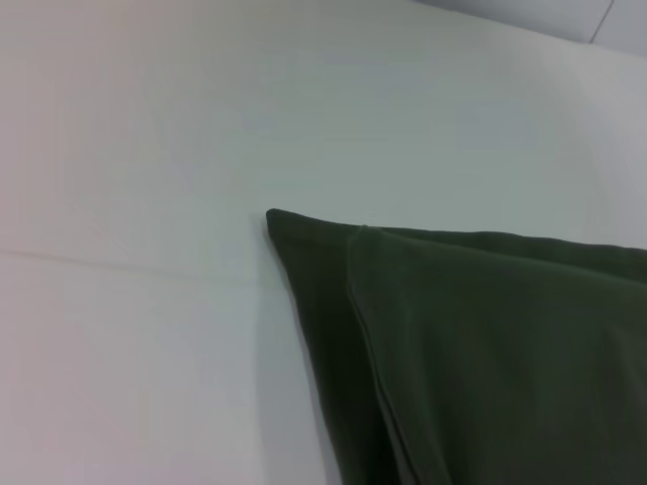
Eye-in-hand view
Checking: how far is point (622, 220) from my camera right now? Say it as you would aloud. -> Four hundred fifty-four millimetres.
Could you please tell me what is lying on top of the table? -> A folded piece of dark green fabric is lying on the table.
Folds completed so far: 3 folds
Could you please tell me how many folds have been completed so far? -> 3 folds
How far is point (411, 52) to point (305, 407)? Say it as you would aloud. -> Four hundred sixty-one millimetres.
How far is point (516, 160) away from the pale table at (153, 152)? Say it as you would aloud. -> Two hundred eighty-two millimetres.
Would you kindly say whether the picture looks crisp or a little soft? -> A little soft
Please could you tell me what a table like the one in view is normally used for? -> Holding things or working on
